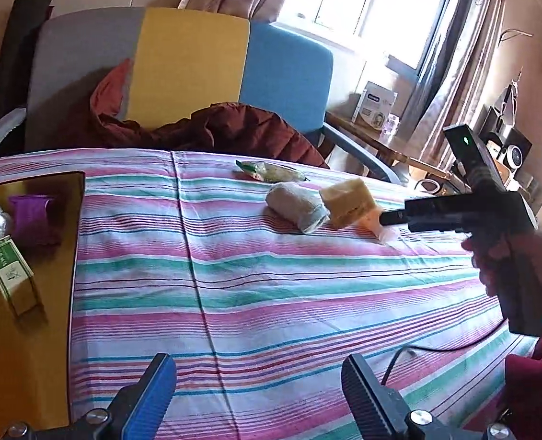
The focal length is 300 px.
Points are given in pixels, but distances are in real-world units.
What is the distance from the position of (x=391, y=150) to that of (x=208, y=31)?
81.6cm

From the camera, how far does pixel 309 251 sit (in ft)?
1.126

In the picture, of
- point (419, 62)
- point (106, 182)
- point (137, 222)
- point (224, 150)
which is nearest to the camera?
point (137, 222)

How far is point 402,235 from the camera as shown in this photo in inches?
19.09

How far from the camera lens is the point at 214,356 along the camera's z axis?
190 millimetres

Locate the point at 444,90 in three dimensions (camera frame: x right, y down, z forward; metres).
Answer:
(1.058, -0.854, 1.471)

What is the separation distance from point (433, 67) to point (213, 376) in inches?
79.49

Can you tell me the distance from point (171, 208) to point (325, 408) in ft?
0.893

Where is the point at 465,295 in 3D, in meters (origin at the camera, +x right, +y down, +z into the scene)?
(0.310, 0.102, 0.381)

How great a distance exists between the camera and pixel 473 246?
246mm

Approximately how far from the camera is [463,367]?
0.244 m

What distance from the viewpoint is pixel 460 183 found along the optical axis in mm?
1671

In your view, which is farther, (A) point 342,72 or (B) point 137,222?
(A) point 342,72

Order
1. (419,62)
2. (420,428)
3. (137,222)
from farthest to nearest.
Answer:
(419,62), (137,222), (420,428)

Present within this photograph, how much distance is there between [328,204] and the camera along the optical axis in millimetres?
387

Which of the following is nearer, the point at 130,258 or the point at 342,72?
the point at 130,258

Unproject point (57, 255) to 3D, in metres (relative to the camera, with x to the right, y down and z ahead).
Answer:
(-0.202, 0.024, 0.226)

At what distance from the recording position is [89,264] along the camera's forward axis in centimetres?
22.9

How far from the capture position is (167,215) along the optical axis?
1.061 feet

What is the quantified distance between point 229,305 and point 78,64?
3.235ft

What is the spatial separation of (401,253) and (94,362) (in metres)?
0.427

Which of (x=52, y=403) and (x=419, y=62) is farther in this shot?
(x=419, y=62)

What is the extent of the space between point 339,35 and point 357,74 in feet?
0.804
